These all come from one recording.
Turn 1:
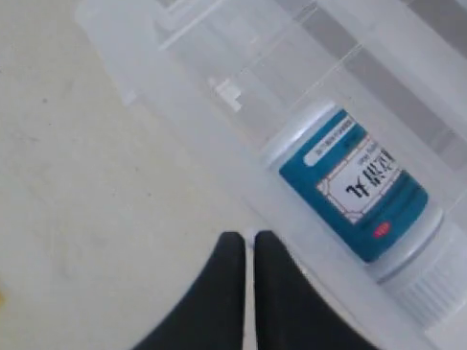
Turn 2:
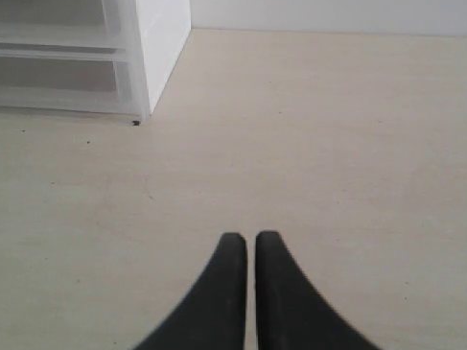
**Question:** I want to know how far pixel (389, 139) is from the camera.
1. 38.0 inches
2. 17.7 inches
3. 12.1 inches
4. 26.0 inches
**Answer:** 2.

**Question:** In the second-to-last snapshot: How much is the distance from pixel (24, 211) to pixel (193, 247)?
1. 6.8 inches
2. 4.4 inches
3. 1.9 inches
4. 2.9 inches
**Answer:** 2.

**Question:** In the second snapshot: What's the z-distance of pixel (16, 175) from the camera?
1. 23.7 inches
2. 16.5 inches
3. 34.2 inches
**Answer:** 2.

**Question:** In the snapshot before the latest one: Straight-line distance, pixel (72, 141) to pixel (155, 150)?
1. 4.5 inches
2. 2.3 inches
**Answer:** 2.

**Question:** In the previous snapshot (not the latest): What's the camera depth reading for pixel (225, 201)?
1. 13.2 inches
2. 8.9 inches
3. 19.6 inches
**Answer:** 1.

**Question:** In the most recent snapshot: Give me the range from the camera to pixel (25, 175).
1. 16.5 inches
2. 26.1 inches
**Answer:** 1.

